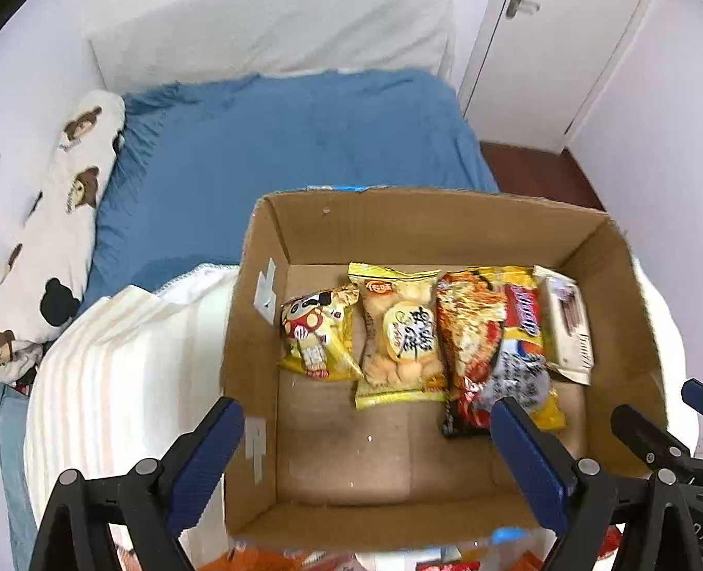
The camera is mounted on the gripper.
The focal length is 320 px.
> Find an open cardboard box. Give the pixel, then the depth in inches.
(618, 288), 9 inches
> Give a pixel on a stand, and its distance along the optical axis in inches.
Not found.
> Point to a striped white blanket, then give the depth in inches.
(120, 371), 9 inches
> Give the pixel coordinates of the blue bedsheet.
(286, 133)
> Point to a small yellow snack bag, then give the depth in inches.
(319, 337), 10 inches
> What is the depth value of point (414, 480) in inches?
9
